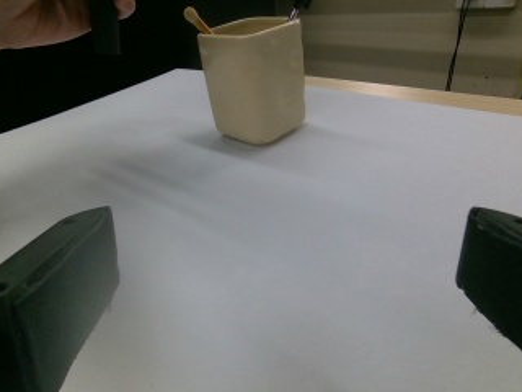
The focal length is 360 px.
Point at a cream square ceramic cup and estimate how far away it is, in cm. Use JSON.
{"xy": [250, 53], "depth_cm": 31.0}
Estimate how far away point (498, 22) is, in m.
1.17
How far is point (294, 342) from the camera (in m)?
0.18
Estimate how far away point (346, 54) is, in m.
1.52
